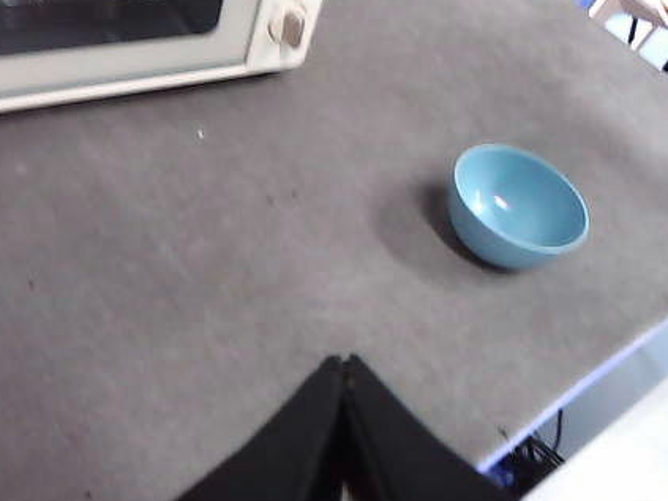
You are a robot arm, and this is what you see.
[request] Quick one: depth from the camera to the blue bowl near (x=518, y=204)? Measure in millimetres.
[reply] Approximately 644 millimetres
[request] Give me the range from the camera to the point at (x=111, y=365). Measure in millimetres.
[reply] Approximately 448 millimetres
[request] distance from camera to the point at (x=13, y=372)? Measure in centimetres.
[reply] Approximately 43 centimetres
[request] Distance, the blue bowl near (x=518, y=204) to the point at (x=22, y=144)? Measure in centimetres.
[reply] Approximately 41 centimetres
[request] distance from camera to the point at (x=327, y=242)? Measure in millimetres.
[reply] Approximately 570 millimetres
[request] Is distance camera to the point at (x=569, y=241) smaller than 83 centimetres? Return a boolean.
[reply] True
